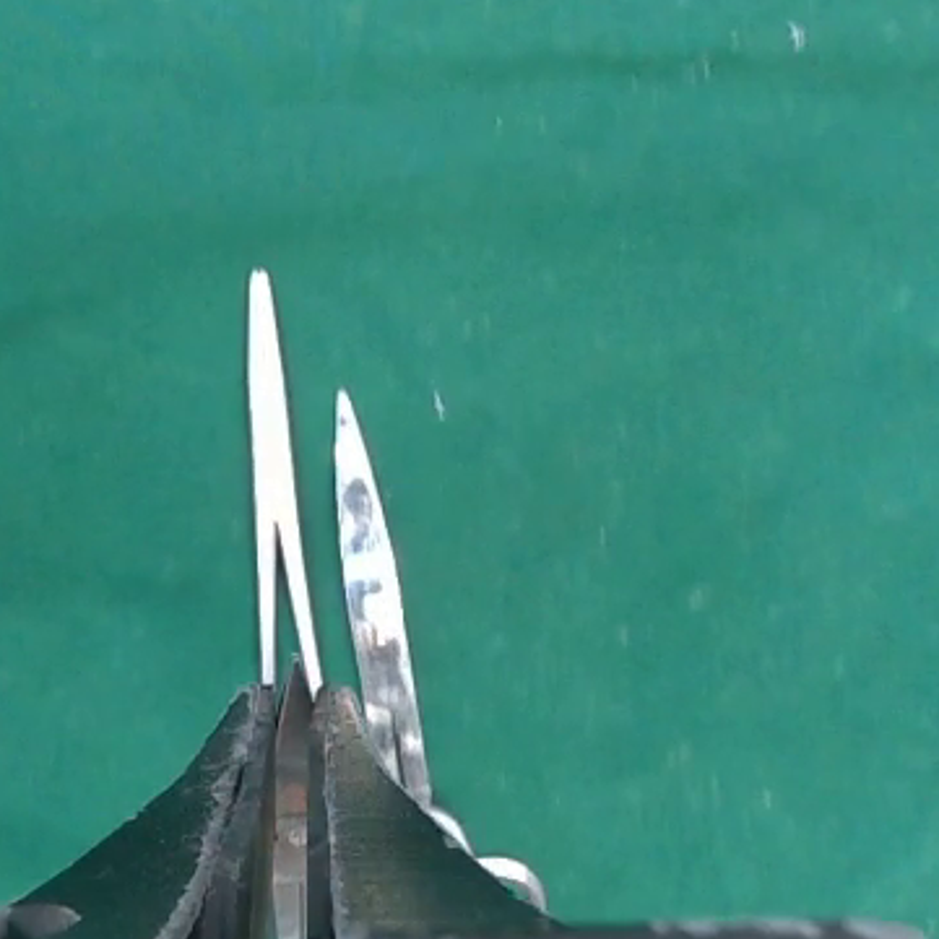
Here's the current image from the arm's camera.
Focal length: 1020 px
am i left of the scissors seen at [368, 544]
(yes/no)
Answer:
Yes
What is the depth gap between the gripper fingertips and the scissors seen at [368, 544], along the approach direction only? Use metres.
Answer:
0.049
